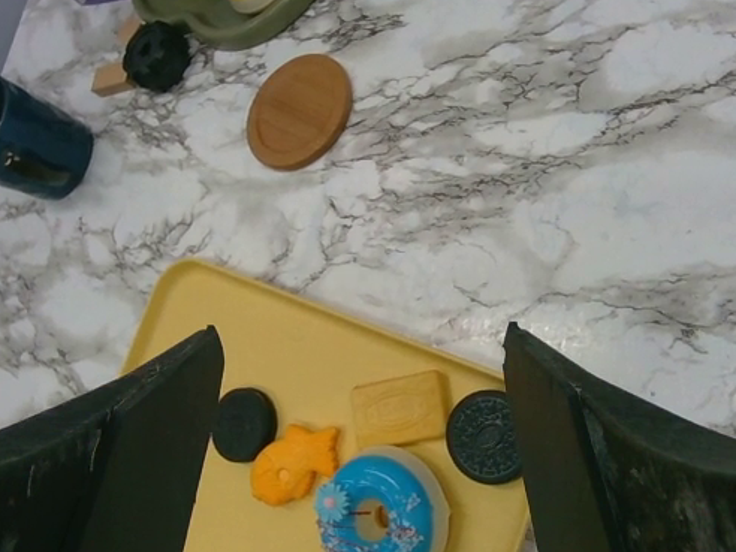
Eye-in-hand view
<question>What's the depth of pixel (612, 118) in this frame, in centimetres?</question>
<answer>Close to 31.1 centimetres.</answer>
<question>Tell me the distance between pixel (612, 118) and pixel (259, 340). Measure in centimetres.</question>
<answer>About 25.3 centimetres apart.</answer>
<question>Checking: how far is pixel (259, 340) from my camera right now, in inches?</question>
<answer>Looks like 15.4 inches.</answer>
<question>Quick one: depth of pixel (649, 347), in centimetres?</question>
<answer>It's 27.4 centimetres away.</answer>
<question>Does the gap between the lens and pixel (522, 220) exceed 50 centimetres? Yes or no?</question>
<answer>no</answer>
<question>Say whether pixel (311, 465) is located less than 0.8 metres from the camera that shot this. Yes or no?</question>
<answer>yes</answer>
